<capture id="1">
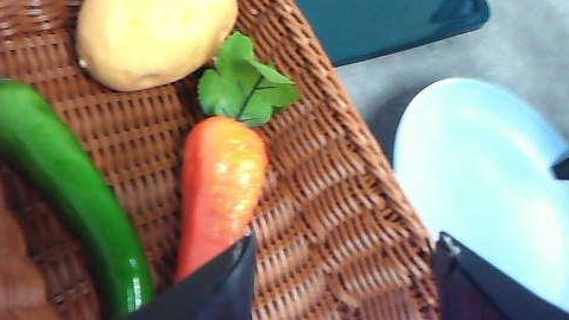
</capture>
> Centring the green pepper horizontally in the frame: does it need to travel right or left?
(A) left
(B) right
B
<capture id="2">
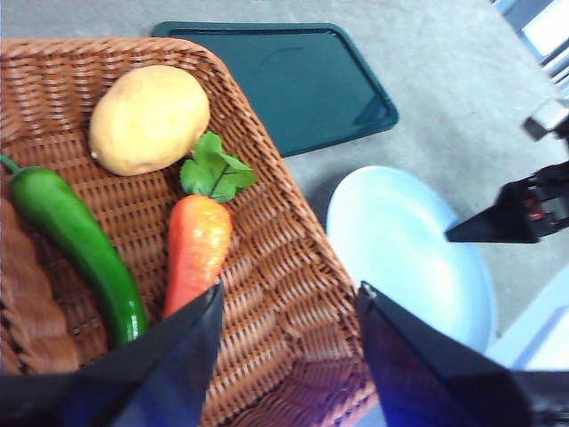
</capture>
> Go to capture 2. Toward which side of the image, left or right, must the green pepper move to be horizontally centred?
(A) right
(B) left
A
